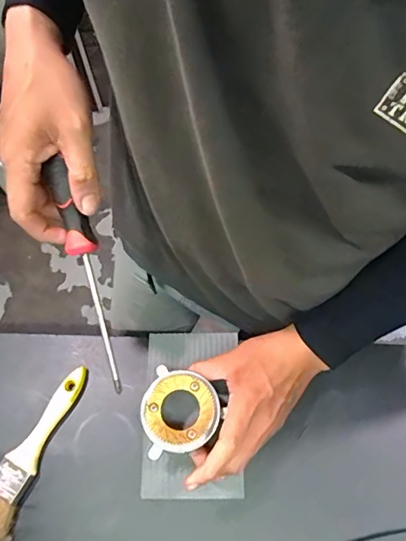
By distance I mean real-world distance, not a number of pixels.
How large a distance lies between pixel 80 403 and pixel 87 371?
0.03 meters

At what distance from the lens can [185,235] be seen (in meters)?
0.37

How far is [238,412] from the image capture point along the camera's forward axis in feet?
1.23

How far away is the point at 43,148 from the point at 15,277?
1.39m

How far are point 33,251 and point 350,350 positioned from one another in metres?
1.46

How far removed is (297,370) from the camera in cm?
41.1

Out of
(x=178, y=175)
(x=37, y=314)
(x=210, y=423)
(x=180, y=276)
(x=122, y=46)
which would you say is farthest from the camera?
(x=37, y=314)

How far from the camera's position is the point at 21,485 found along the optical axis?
0.42m

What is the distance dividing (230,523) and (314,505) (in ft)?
0.27

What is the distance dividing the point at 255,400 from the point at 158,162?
220 mm

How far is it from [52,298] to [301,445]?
4.135ft

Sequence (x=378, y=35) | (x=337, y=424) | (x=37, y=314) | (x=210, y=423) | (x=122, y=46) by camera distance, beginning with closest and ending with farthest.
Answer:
1. (x=378, y=35)
2. (x=122, y=46)
3. (x=210, y=423)
4. (x=337, y=424)
5. (x=37, y=314)

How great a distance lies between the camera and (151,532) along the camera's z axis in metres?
0.41

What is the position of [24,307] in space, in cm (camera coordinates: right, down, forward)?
(-62.8, 13.0, 151.7)

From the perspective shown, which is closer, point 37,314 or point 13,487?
point 13,487

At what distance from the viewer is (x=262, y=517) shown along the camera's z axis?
15.98 inches

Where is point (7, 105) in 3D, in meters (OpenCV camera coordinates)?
(-0.140, -0.118, 0.310)

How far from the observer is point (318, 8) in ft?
0.56

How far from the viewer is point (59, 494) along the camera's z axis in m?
0.42

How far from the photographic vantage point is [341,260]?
1.216 feet

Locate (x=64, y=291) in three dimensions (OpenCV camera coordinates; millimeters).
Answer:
(-489, 73, 1530)

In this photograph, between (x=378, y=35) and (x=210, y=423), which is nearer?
(x=378, y=35)

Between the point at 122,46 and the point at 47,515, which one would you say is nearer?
the point at 122,46
